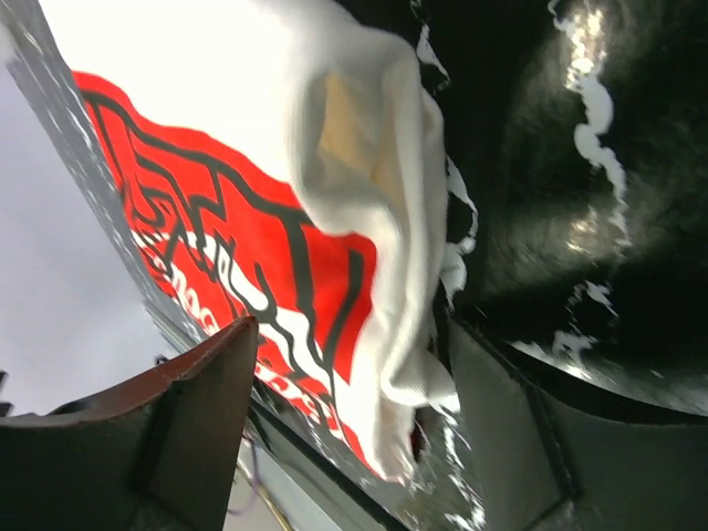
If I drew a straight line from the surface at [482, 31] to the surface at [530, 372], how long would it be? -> roughly 7.4 centimeters
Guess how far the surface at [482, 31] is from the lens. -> roughly 9.2 centimeters
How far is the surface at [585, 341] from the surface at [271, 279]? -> roughly 11.2 centimeters
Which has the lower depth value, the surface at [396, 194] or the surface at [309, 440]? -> the surface at [396, 194]
